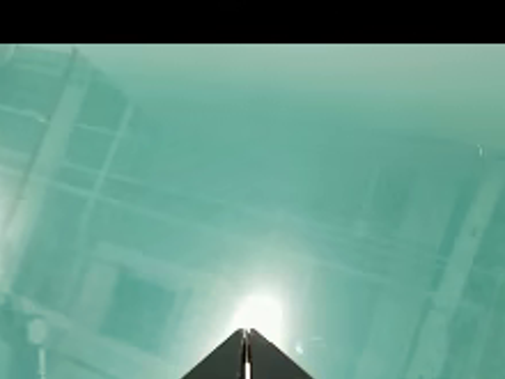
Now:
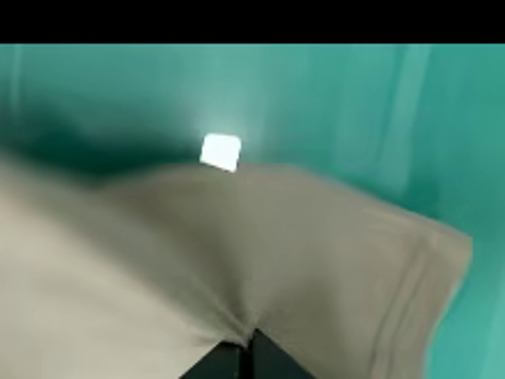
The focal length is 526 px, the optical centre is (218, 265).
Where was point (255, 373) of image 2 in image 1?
on the gripper
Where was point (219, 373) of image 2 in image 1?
on the gripper
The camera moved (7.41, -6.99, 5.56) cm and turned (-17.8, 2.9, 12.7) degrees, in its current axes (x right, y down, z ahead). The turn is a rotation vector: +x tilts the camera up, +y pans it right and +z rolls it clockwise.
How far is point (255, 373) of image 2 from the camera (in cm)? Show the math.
Same point in image 1: it moves with the camera, so can't triangulate
Depth by eye ~ 13.5 cm
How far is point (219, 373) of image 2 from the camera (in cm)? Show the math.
Same point in image 1: it moves with the camera, so can't triangulate
Depth by eye ~ 13.1 cm
